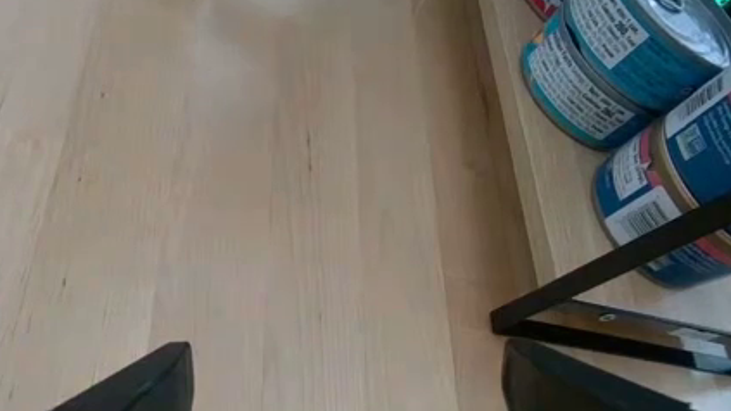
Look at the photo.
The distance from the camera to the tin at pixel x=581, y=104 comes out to 28.3 cm.
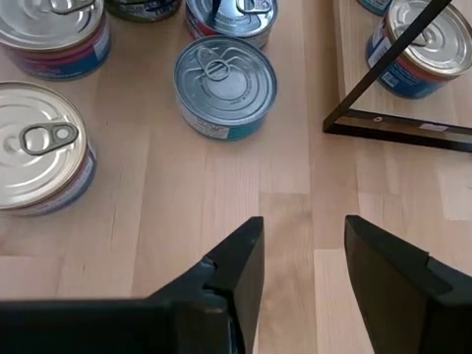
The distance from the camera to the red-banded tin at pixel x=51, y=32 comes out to 23.0 cm.
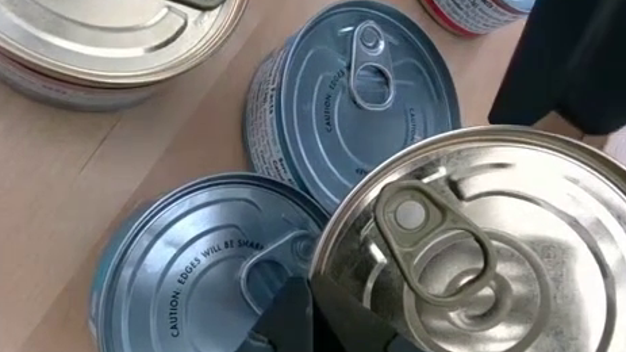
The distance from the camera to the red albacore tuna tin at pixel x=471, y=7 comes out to 21.3 cm.
